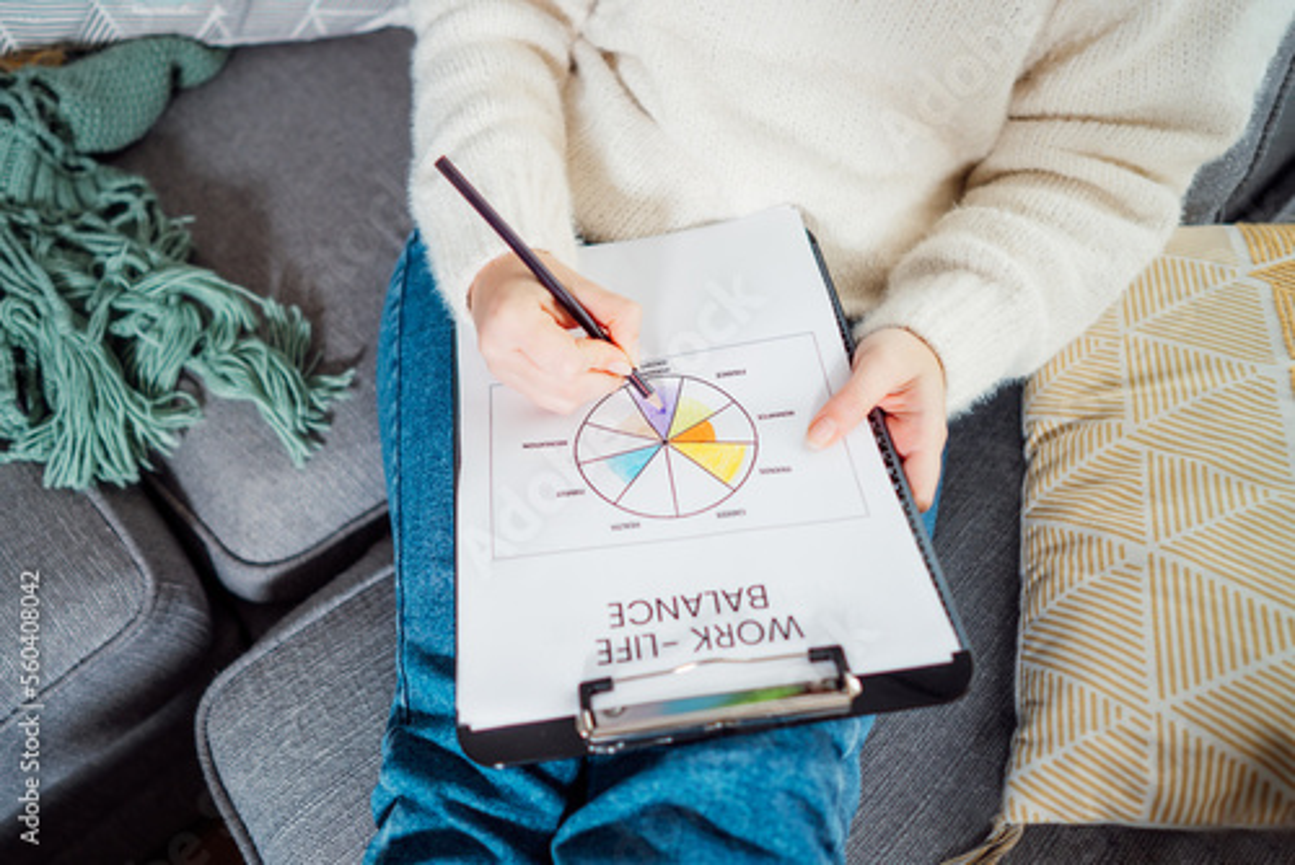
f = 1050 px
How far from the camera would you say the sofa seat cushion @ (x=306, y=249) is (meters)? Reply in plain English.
I'd estimate 0.824 metres.
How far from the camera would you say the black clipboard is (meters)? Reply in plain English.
I'd estimate 0.442 metres.
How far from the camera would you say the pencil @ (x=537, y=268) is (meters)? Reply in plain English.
I'd estimate 0.511 metres.
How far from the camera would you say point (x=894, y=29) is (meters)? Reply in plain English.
I'd estimate 0.572 metres.
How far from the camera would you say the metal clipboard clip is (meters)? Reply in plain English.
I'd estimate 0.443 metres.
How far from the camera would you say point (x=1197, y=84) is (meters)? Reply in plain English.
I'd estimate 0.541 metres.
